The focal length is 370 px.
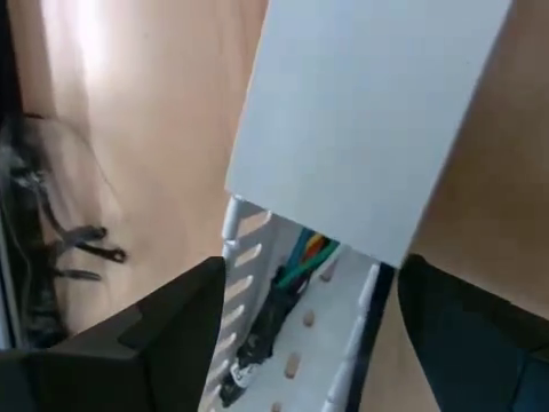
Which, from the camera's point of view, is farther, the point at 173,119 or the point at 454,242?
the point at 173,119

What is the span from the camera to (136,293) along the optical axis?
0.190 m

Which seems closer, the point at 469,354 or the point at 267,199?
the point at 469,354

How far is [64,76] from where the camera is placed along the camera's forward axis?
0.186m

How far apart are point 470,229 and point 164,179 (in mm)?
125

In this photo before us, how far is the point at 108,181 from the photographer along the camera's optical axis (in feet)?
0.607

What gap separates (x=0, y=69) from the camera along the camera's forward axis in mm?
199

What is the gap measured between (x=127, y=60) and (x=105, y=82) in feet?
0.057

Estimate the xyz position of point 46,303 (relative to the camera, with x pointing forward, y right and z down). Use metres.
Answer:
(0.202, -0.124, 0.053)

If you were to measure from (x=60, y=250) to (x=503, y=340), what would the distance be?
0.204 metres

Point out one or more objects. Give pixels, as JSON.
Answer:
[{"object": "cables", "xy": [305, 252]}, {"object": "slotted side wall", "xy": [236, 285]}]

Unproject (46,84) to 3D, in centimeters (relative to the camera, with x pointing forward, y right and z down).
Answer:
(19.3, -11.8, -6.3)

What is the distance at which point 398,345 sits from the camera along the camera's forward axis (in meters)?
0.131

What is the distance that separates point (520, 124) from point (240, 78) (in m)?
0.095

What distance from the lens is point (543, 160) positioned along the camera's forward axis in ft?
0.334

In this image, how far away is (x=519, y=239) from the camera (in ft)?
0.354

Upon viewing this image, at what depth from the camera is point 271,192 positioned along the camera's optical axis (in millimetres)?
94

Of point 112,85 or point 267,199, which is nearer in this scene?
point 267,199
